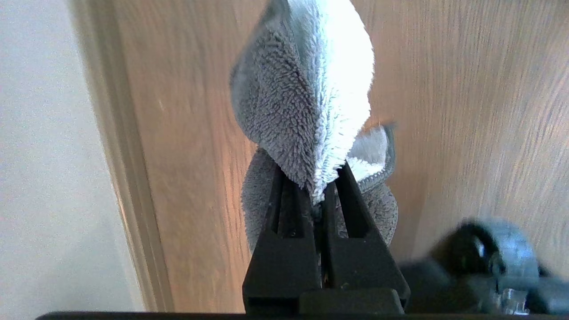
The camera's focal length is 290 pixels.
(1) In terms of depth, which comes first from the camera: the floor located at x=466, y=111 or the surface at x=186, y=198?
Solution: It looks like the floor located at x=466, y=111 is nearer.
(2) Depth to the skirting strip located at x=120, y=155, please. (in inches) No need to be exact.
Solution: About 17 inches.
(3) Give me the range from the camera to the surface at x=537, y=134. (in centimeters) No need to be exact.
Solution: I'd estimate 47 centimeters.
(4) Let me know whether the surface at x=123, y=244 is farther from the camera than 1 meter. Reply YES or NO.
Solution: NO
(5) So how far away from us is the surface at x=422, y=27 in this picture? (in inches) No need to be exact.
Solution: It's 16 inches away.
